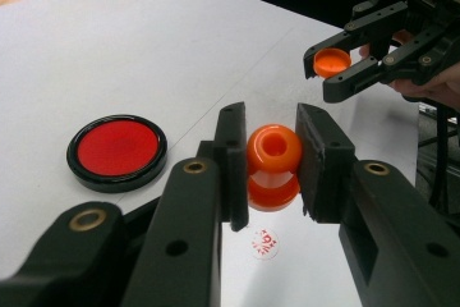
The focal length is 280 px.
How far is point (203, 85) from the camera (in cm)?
29.2
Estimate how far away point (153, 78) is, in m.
0.285
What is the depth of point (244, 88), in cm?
30.0
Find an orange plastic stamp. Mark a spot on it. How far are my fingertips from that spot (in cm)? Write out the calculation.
Where the fingertips would meet: pixel (264, 141), depth ≈ 10.8 cm
Orange plastic stamp: pixel (272, 150), depth ≈ 10.5 cm
Forward = object depth − fingertip depth = 10.5 − 10.8 = -0.3 cm
Right of the fingertips ≈ 0.3 cm
Down from the fingertips ≈ 0.3 cm
Total distance = √(forward² + right² + down²) = √((-0.3)² + 0.3² + 0.3²) = 0.5 cm
